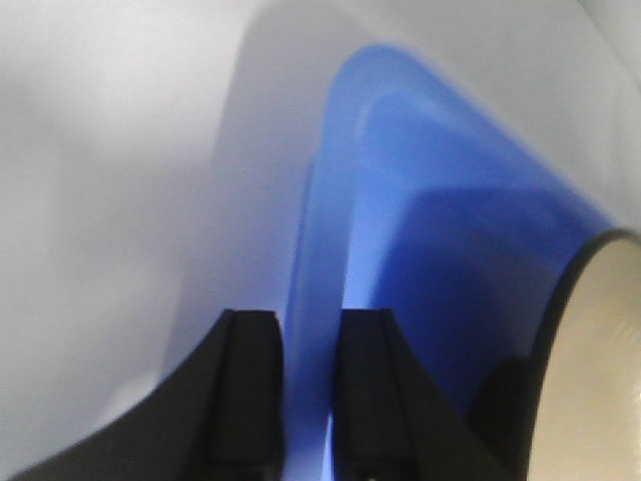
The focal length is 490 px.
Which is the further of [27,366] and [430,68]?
[430,68]

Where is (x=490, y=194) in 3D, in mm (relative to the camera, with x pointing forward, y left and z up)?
(229, -84, 11)

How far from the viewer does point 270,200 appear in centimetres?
17.4

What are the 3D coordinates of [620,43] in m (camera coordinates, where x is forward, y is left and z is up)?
(0.402, -0.251, 0.141)

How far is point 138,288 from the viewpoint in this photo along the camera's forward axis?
14.4 centimetres

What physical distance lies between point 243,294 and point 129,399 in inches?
1.78

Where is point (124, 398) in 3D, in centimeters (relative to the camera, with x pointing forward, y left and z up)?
(13.9, 5.1, -5.0)

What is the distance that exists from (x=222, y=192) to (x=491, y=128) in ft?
0.50

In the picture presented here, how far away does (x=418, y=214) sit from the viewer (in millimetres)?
200

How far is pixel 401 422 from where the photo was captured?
0.254ft

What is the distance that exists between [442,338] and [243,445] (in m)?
0.16

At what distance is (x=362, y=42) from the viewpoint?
0.21 metres

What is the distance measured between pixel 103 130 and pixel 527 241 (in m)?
0.21

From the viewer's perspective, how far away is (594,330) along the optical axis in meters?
0.21

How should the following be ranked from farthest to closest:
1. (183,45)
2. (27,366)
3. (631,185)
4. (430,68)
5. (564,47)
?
(631,185) > (564,47) > (430,68) > (183,45) > (27,366)

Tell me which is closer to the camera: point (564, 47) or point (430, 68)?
point (430, 68)

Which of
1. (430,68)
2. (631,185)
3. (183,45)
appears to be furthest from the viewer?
(631,185)

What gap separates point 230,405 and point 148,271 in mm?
76

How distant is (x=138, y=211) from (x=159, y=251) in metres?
0.01

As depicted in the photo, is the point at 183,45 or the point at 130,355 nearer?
the point at 130,355

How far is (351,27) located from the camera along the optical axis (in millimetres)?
207

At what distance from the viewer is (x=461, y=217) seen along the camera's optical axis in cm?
21.9

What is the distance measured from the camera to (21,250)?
0.417ft
